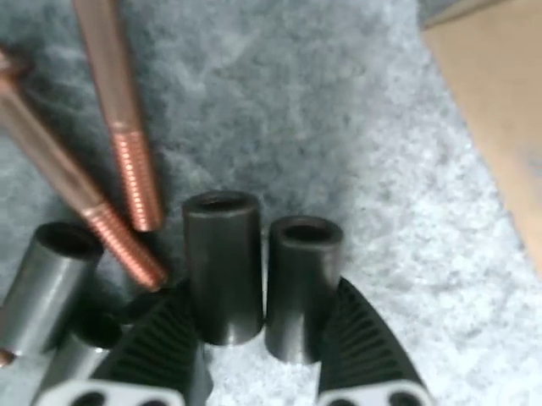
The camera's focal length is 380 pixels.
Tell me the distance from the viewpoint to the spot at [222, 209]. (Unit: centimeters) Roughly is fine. 8 centimeters.
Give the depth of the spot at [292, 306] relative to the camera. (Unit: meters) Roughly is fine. 0.09 meters.
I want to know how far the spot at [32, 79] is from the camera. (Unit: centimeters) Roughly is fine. 8 centimeters.
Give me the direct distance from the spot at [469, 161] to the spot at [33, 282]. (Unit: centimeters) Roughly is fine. 10 centimeters.
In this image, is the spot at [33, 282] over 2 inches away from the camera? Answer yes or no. Yes.
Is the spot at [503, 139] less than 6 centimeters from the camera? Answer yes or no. No.
